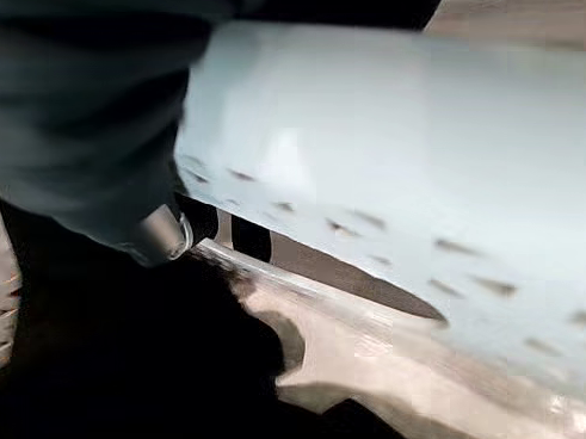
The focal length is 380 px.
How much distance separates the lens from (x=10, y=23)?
0.039 metres

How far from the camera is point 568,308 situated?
5.3 centimetres

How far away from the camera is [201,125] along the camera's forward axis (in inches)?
2.62

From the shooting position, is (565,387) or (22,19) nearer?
(22,19)

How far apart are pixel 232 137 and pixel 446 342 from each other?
9.1 cm

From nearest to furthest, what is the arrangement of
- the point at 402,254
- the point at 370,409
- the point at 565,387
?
the point at 402,254
the point at 565,387
the point at 370,409

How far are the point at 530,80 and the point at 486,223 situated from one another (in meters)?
0.016

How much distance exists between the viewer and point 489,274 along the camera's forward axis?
5.5 centimetres

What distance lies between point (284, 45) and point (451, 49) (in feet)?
0.074

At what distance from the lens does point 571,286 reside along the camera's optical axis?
48 millimetres

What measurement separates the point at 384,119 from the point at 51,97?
0.138 feet

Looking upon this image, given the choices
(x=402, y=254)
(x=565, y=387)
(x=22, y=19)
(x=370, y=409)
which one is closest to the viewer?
(x=22, y=19)

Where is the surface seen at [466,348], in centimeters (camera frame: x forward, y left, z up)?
(10.0, -4.5, -3.4)

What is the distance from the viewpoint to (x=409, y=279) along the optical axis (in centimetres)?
7.1

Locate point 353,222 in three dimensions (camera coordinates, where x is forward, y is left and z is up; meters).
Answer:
(0.061, -0.010, -0.001)

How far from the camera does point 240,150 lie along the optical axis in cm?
6.4

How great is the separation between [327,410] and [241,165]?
0.119m

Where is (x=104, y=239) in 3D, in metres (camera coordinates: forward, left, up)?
(0.074, 0.039, -0.004)

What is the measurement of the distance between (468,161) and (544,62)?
0.48 inches

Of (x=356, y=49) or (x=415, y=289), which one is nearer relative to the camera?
(x=356, y=49)

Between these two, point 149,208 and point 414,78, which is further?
point 149,208

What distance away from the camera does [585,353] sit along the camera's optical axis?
0.062m

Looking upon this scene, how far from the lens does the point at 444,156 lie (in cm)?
4.7
